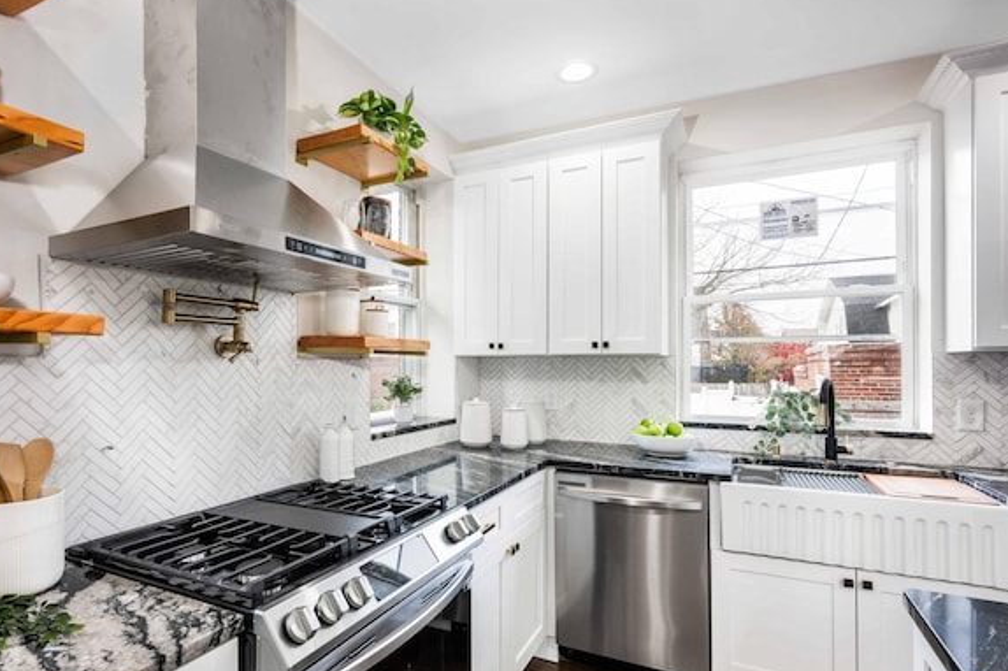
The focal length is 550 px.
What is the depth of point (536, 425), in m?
3.108
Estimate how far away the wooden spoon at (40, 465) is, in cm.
115.2
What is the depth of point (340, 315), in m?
2.121
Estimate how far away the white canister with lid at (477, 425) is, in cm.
304.9
